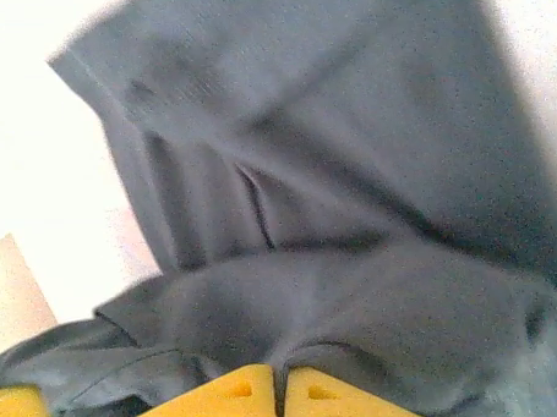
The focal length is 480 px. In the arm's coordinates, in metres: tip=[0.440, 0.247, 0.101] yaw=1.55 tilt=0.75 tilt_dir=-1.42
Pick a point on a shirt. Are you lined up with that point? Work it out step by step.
Shirt: pixel (378, 305)
Where the gripper would land if lowered straight down: (446, 242)
Offset right in the image: about -0.004 m
Offset up in the image: about -0.008 m
Image right, in the arm's axes = (cos(yaw), sin(yaw)) = (cos(1.55), sin(1.55)) = (0.021, 1.000)
Image up, in the arm's axes = (-sin(yaw), cos(yaw)) = (-1.000, 0.021)
Move = offset right * image right + offset up * image up = -0.004 * (0.021, 1.000) + (-0.008) * (-1.000, 0.021) = (0.008, -0.004) m
New position = tip + move = (0.440, 0.247) + (0.008, -0.004) = (0.448, 0.243) m
Length of the move = sqrt(0.008^2 + (-0.004)^2) = 0.009 m
Lined up (within 0.02 m)? 0.009 < 0.02, so yes
